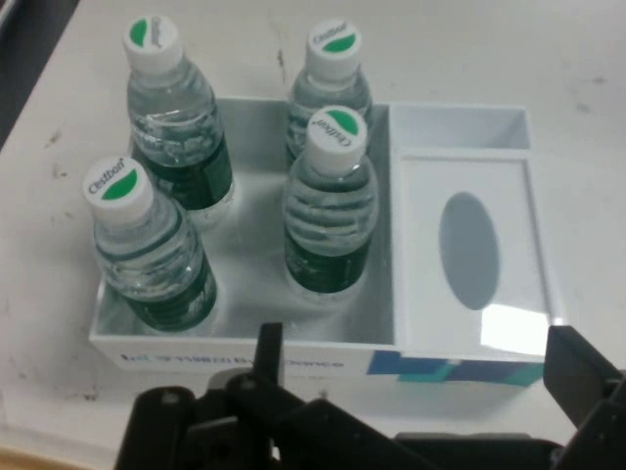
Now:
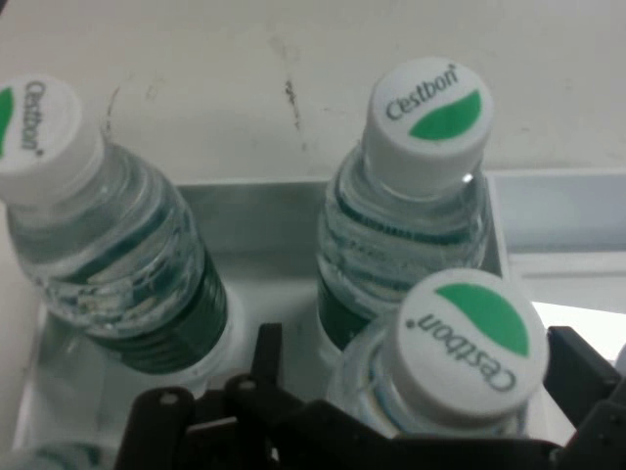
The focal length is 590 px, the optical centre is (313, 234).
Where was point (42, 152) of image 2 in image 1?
[160, 46]
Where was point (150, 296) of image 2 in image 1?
[194, 140]
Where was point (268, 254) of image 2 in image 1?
[258, 157]
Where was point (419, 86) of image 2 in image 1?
[329, 30]
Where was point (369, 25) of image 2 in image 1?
[337, 18]
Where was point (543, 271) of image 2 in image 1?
[413, 156]
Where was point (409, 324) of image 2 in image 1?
[313, 123]
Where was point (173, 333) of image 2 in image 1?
[202, 172]
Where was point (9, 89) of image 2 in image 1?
[143, 19]
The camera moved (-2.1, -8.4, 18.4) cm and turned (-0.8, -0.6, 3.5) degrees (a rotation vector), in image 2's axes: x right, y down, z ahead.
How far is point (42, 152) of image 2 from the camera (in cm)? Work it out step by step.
In image 1: (160, 46)
Lens distortion: small
With the camera's turn undone = (160, 46) rotated by (0.8, 0.6, -3.5) degrees = (154, 47)
Disparity in x = 154 − 42 = 112 px
Pixels from centre = 154 − 313 = -159 px
Depth = (focal length × move right − pixels from centre × move ahead) ÷ disparity = (590 × (-2.1) − (-159) × 18.4) ÷ 112 = (-1239 − (-2925.6)) ÷ 112 = 1686.6 ÷ 112 = 15.1 cm
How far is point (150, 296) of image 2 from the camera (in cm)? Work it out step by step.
In image 1: (194, 140)
Lens distortion: small
With the camera's turn undone = (194, 140) rotated by (0.8, 0.6, -3.5) degrees = (194, 139)
Disparity in y = 139 − 296 = -157 px
Pixels from centre = 139 − 234 = -95 px
Depth = (focal length × move down − pixels from centre × move ahead) ÷ disparity = (590 × (-8.4) − (-95) × 18.4) ÷ (-157) = (-4956 − (-1748)) ÷ (-157) = -3208 ÷ (-157) = 20.4 cm
